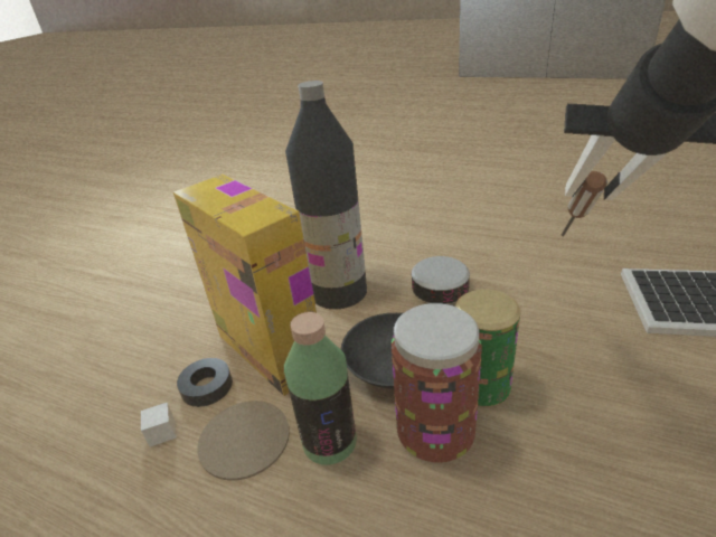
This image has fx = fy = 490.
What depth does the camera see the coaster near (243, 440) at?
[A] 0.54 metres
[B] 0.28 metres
[A] 0.54 metres
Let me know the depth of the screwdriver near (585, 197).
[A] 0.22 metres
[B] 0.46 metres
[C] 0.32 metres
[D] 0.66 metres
[B] 0.46 metres
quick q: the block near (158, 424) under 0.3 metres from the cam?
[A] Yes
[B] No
[B] No
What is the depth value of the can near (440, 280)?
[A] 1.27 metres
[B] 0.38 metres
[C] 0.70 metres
[C] 0.70 metres
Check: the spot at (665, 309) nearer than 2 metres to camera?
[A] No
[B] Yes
[B] Yes
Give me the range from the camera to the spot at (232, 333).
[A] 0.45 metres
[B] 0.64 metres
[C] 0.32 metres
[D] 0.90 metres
[B] 0.64 metres
